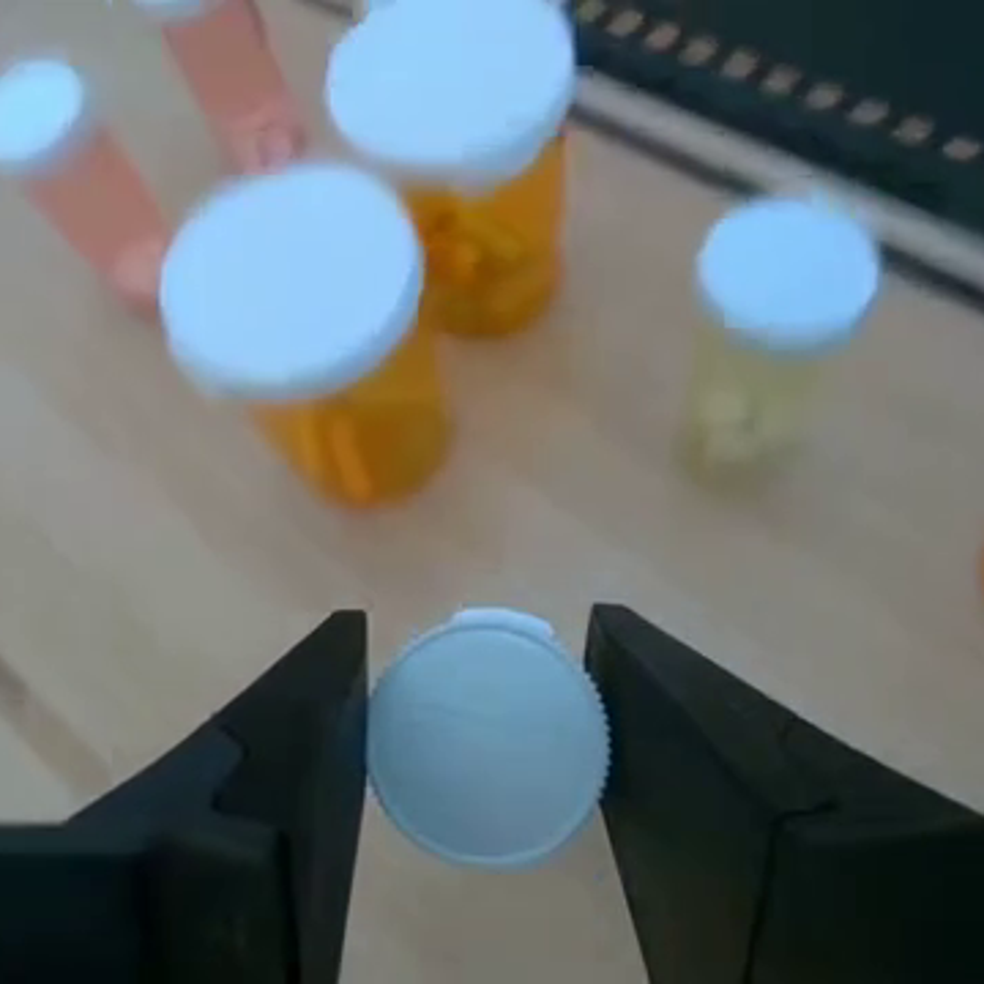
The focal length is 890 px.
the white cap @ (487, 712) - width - 2.5 cm
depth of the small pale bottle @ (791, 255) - 13.7 cm
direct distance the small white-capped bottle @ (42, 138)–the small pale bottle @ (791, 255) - 14.4 cm
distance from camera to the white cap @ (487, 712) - 9.0 cm
